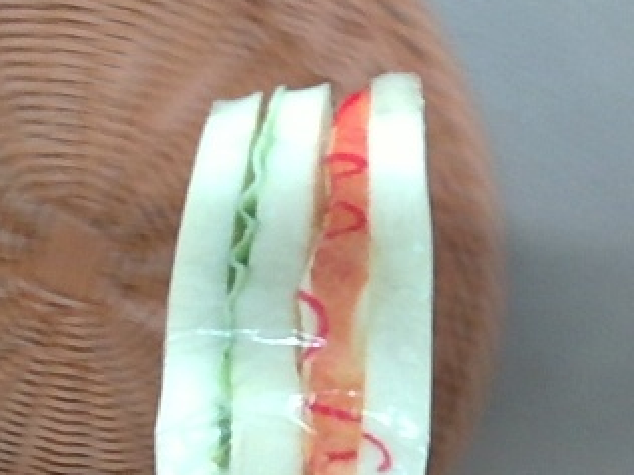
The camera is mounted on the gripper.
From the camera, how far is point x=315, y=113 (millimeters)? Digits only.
147
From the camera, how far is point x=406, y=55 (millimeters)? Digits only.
225
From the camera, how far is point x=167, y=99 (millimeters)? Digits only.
282
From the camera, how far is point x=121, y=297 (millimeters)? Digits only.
296
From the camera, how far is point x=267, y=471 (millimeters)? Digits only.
119
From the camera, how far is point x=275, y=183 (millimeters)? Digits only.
140
